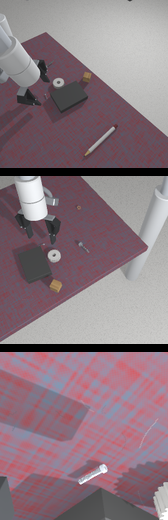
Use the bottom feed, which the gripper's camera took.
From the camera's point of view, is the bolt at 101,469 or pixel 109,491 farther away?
pixel 109,491
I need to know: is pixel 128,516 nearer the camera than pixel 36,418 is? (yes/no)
no
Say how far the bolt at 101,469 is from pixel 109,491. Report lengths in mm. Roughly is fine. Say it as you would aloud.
twenty-seven millimetres
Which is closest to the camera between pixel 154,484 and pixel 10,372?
pixel 10,372
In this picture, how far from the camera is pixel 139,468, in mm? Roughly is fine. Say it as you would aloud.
one hundred thirty-eight millimetres
